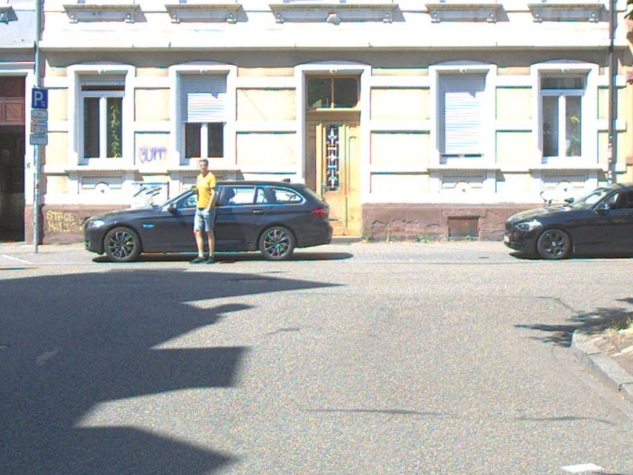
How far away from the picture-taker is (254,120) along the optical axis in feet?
90.9

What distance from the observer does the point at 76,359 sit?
10.5 meters

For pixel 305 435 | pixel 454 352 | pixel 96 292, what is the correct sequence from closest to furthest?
pixel 305 435
pixel 454 352
pixel 96 292

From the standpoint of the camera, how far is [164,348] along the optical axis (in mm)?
11080

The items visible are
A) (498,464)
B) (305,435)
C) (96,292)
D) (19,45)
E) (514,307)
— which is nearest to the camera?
(498,464)

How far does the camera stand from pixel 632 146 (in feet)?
91.4

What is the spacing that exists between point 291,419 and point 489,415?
4.25 feet

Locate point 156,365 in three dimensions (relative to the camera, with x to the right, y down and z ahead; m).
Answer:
(-1.33, 1.01, 10.03)

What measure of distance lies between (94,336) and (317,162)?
1635 cm

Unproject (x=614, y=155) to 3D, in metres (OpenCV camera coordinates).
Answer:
(6.91, -1.82, 27.84)

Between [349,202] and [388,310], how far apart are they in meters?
14.2

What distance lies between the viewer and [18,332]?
41.0 ft

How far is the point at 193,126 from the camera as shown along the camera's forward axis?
28371 millimetres

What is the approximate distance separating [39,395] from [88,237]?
15.0 metres

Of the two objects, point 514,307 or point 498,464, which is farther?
point 514,307

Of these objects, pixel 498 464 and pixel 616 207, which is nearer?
pixel 498 464

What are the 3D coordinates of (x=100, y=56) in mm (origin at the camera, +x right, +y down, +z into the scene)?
(-5008, -3998, 27603)

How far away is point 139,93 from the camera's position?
1090 inches

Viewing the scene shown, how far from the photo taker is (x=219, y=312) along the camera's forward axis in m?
13.8

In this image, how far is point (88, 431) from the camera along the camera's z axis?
24.9 feet

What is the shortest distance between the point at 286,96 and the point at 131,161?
12.7 feet

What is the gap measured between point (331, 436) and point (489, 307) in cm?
715

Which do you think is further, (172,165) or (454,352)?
(172,165)
